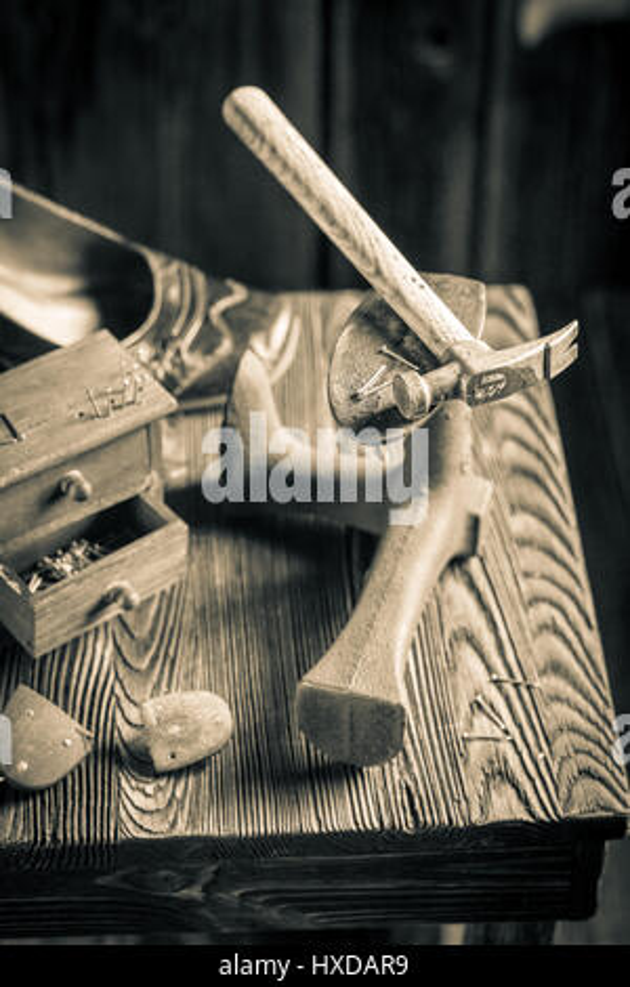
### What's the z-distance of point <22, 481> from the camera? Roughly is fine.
1.2 m

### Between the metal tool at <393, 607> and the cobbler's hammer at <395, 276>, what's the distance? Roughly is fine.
0.2 m

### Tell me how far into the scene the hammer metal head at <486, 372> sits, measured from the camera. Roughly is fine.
1.1 m

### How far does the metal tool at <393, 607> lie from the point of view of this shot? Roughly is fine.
1.2 m

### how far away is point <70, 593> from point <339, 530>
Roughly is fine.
0.2 m

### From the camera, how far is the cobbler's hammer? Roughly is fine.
1.2 m

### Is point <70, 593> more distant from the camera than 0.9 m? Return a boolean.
true

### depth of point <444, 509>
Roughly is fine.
1.3 m

